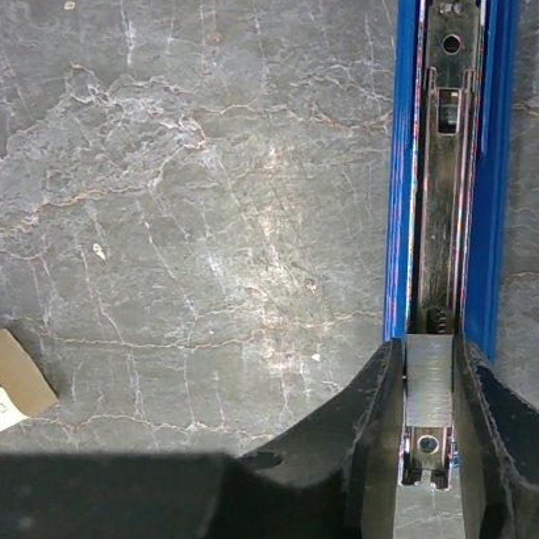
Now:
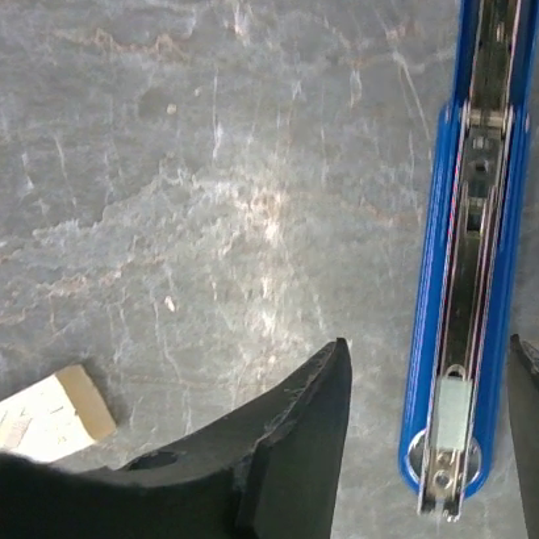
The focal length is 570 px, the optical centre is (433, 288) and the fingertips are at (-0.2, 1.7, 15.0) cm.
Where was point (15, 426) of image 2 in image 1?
out of view
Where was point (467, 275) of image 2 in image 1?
[442, 189]
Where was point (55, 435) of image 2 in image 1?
out of view
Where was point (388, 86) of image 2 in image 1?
out of view
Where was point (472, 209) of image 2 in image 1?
[443, 102]
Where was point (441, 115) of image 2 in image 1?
out of view
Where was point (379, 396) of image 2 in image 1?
[353, 348]
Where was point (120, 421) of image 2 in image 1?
[60, 391]
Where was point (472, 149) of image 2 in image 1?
[439, 17]
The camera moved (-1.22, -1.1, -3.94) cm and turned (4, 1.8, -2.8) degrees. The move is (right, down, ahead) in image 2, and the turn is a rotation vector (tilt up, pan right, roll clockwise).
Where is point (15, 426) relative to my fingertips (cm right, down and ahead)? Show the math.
In image 1: out of view, so can't triangulate
Depth by eye ≈ 22.3 cm
Right of the camera ≈ -16.6 cm
Down from the camera ≈ 5.5 cm
Offset = (right, down, depth) - fingertips = (-16.6, 5.5, 22.3) - (-0.2, 1.7, 15.0) = (-16.4, 3.8, 7.3) cm
Is that point where the fingertips would close? no
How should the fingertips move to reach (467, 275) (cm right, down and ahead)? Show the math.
In image 1: (442, 189)
Lens distortion: small
Without the rotation = (442, 189) rotated by (-4, -1.8, 2.8) degrees = (428, 230)
Parallax in y = 230 - 275 = -45 px
Pixels from centre = 230 - 288 = -58 px
Depth = (focal length * move down - pixels from centre * move ahead) / parallax = (570 * (-1.1) - (-58) * (-3.94)) / (-45) = (-627 - 228.52) / (-45) = -855.52 / (-45) = 19.0 cm
Right of the camera = (x - centre x) * depth / focal length = (467 - 433) * 19.0 / 570 = 1.1 cm
Down from the camera = (y - centre y) * depth / focal length = (275 - 288) * 19.0 / 570 = -0.4 cm
Offset = (right, down, depth) - fingertips = (1.1, -0.4, 19.0) - (-0.2, 1.7, 15.0) = (1.3, -2.1, 4.0) cm
Is that point where the fingertips would close? no
